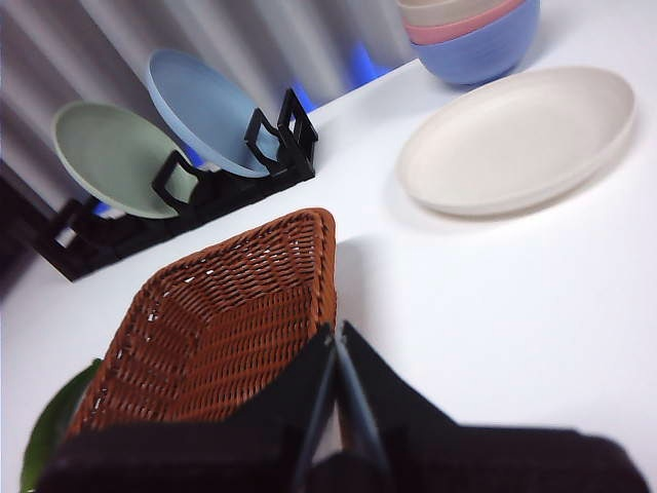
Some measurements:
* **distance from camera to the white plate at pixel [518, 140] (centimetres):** 43
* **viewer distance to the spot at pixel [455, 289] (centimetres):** 34
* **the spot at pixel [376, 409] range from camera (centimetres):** 8
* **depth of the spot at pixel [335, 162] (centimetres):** 59
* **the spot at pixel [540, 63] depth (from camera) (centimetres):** 53
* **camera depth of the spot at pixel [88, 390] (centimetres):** 33
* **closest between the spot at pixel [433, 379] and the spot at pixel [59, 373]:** spot at pixel [433, 379]
